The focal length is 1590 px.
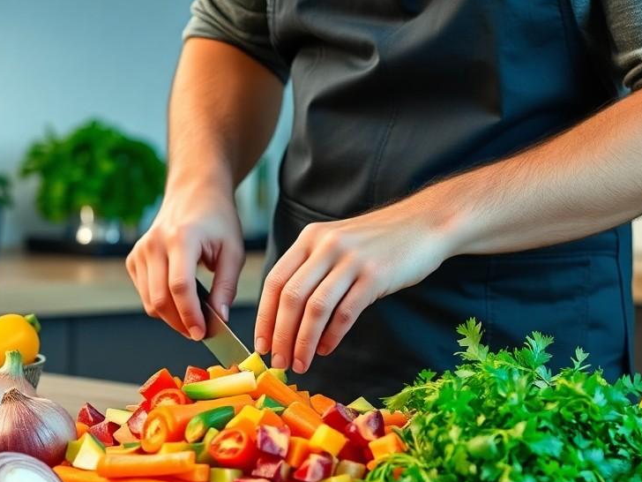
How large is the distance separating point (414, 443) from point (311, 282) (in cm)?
20

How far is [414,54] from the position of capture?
1.64 meters

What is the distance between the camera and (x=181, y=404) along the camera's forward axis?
1.22m

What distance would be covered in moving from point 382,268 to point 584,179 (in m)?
0.23

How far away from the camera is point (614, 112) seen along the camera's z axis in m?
1.42

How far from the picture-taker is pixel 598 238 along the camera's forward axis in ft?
5.53

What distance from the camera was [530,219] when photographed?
139cm

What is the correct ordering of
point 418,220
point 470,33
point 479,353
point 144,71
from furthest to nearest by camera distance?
1. point 144,71
2. point 470,33
3. point 418,220
4. point 479,353

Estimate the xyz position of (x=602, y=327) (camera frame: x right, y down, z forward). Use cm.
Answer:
(30, 9, 171)

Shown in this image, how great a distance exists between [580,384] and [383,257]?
0.25 m

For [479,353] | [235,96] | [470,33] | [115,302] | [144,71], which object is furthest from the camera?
[144,71]

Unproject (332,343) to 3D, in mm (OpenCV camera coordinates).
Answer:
(9, 83, 1290)

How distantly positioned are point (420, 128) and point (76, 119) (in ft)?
6.47

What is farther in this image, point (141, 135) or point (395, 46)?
point (141, 135)

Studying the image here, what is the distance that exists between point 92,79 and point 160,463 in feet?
8.22

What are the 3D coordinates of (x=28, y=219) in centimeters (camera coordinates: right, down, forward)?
(-64, -5, 349)

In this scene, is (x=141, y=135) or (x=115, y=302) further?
(x=141, y=135)

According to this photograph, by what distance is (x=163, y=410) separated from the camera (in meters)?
1.17

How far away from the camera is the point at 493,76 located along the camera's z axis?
1.61 meters

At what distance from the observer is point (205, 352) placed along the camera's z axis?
282cm

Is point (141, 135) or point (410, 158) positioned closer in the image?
point (410, 158)

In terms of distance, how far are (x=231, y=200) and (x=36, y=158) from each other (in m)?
1.67

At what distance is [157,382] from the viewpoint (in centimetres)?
130
